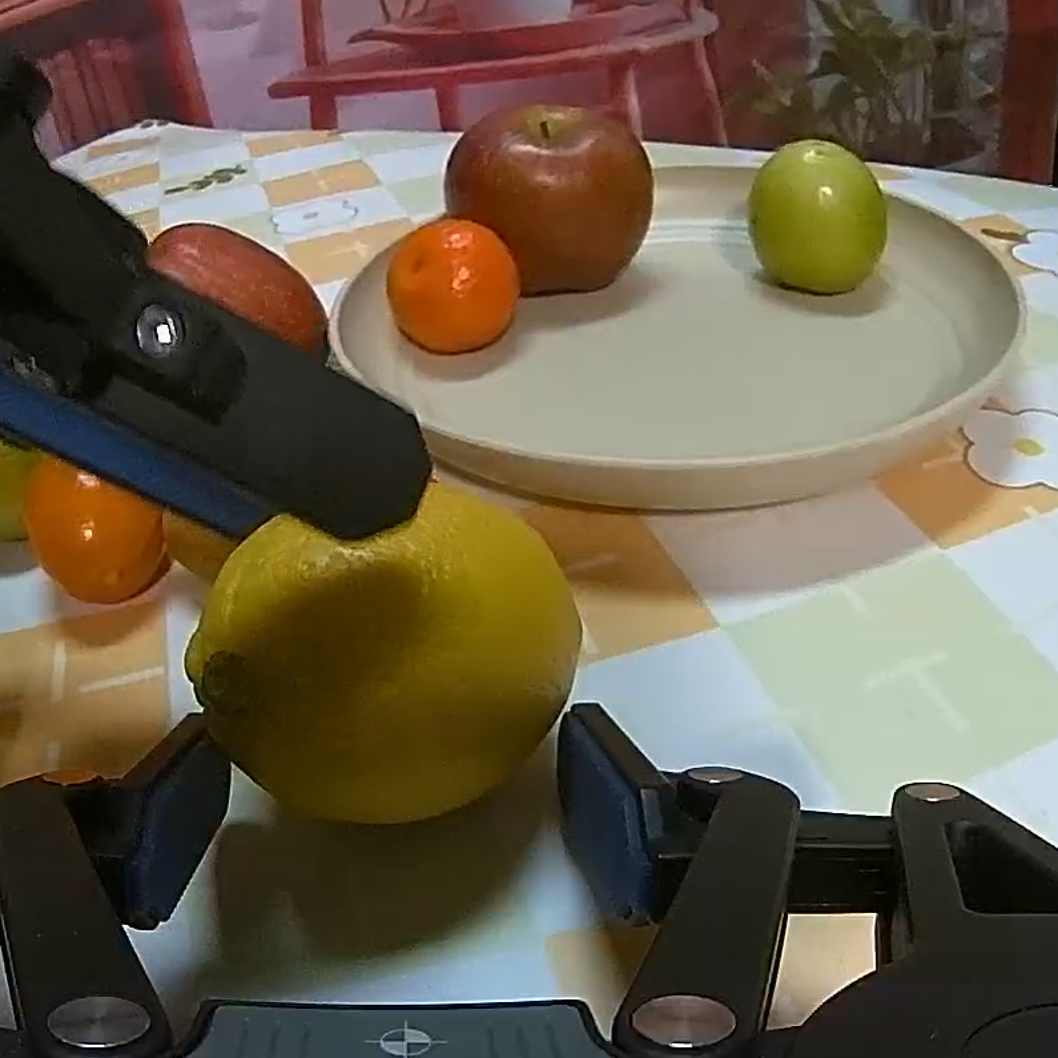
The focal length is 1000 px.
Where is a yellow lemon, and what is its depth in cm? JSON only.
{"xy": [394, 654], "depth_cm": 12.0}
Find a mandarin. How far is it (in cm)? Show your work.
Location: (454, 284)
Edges: (431, 223), (474, 352)
Size in the image = √((474 - 431)² + (352 - 223)²) = 136 px
Real size ≈ 4.0 cm
Depth = focal length × real size / size in the image = 1000 × 4.0 / 136 = 29.4 cm
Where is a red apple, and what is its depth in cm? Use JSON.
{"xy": [550, 197], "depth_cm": 28.4}
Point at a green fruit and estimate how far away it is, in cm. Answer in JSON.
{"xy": [820, 217], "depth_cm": 26.9}
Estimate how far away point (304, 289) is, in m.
0.267
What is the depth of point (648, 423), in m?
0.248
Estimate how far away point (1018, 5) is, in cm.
90.6
